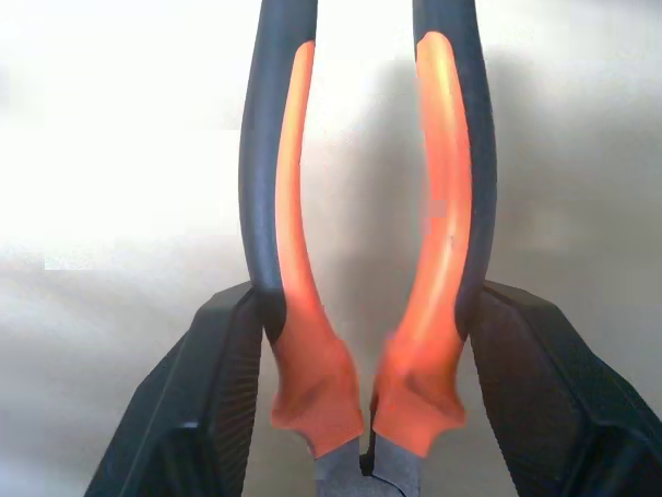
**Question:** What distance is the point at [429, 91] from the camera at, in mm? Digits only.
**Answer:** 79

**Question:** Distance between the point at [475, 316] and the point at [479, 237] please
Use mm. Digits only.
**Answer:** 16

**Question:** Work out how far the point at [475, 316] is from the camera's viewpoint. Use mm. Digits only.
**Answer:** 84

